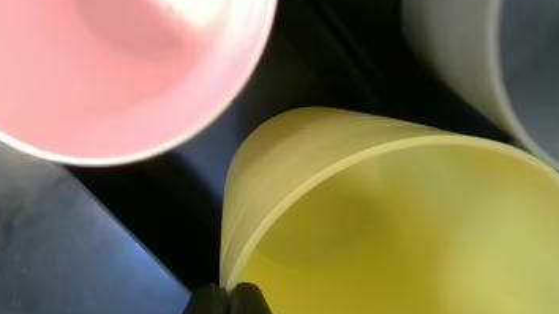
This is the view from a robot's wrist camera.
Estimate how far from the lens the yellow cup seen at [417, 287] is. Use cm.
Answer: about 15.5 centimetres
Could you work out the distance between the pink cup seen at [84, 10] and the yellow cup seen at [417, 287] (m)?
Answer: about 0.132 metres
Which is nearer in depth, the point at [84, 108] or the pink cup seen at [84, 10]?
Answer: the point at [84, 108]
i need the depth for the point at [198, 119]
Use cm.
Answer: about 10.8 centimetres
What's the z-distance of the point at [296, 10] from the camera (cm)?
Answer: about 19.2 centimetres
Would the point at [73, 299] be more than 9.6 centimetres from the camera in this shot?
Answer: yes
